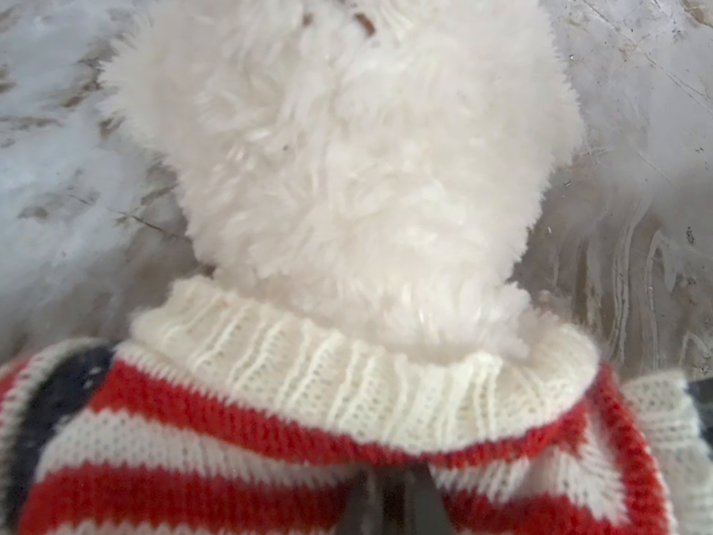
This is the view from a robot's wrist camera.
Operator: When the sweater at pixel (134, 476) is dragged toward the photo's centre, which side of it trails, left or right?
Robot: left
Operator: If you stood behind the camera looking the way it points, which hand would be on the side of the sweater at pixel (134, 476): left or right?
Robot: left
